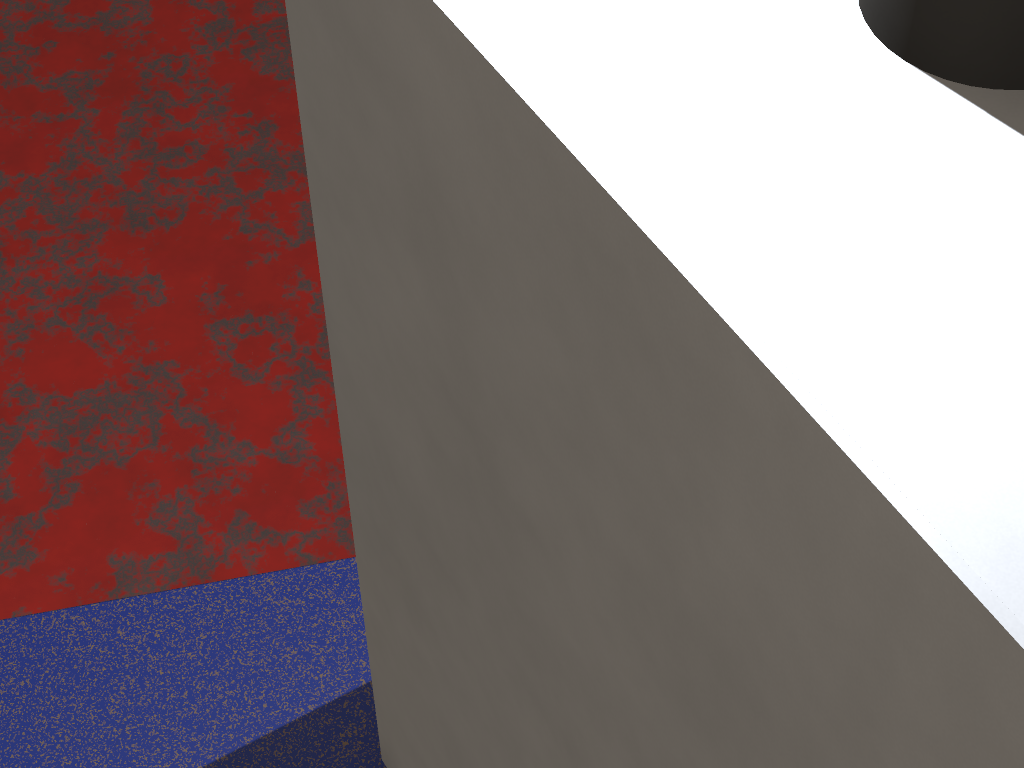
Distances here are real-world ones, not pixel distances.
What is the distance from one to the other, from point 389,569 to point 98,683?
29.9 centimetres

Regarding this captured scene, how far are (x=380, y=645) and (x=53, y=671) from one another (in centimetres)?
24.9

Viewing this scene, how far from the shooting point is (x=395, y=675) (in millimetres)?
968

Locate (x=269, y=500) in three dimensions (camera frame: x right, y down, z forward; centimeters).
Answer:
(-24.3, 11.7, 200.5)

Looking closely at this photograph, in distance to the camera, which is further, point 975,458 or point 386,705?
point 386,705

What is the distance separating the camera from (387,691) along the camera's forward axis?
0.999 metres

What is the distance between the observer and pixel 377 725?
41.54 inches

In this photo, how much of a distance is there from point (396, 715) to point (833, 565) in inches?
21.47

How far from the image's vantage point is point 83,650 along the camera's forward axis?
3.708ft

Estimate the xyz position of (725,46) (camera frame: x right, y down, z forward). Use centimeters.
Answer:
(5.9, -9.3, 55.2)

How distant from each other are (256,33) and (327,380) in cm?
57.6

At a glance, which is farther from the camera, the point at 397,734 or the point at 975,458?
the point at 397,734

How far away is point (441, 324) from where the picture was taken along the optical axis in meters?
0.681

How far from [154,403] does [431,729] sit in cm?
119.8

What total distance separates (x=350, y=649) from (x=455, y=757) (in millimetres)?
212

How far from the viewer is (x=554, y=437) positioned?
62.8 cm

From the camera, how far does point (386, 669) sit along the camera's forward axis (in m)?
0.980

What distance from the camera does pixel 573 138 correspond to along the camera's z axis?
52.9 centimetres

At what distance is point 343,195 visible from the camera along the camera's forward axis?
0.719m

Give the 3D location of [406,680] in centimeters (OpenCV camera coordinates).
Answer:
(-5.0, 14.1, 95.1)

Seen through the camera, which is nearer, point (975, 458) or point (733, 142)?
point (975, 458)

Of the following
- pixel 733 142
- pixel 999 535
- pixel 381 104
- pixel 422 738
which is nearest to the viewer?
pixel 999 535

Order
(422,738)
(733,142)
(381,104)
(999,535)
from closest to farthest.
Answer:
(999,535) → (733,142) → (381,104) → (422,738)
